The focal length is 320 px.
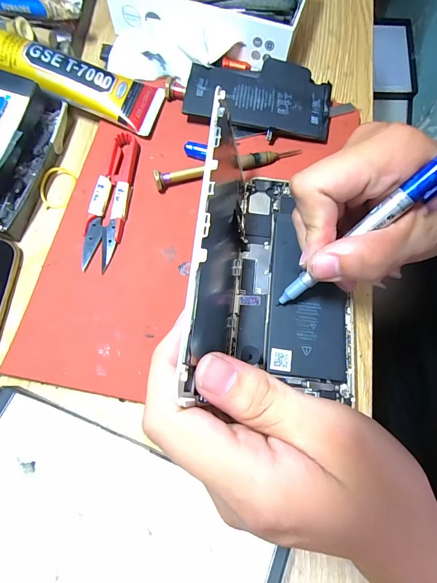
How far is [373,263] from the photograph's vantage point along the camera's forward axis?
0.152m

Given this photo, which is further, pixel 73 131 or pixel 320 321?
pixel 73 131

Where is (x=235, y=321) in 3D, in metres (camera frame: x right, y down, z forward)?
(0.010, 0.018, 0.194)

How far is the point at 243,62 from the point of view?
261mm

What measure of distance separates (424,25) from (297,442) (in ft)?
3.112

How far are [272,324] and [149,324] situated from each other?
0.253ft

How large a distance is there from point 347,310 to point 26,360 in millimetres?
201

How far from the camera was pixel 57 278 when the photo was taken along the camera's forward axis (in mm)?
203

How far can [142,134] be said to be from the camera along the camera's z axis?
23.4 cm

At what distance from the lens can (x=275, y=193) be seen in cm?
22.4

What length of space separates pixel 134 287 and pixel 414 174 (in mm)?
165

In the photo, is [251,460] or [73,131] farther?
[73,131]

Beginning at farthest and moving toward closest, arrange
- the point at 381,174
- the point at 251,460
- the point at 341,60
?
the point at 341,60, the point at 381,174, the point at 251,460

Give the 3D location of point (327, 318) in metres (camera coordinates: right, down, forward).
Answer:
(0.069, 0.017, 0.199)

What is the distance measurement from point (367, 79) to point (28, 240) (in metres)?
0.302

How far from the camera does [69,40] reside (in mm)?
273

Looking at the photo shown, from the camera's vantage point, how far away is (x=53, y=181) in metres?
0.234

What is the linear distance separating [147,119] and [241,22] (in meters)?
0.101

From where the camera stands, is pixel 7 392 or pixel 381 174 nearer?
pixel 381 174

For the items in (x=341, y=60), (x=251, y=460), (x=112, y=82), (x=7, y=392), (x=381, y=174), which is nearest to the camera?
(x=251, y=460)

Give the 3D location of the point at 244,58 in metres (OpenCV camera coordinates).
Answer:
(0.021, -0.192, 0.259)

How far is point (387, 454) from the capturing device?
0.124 metres

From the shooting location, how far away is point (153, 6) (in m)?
0.246
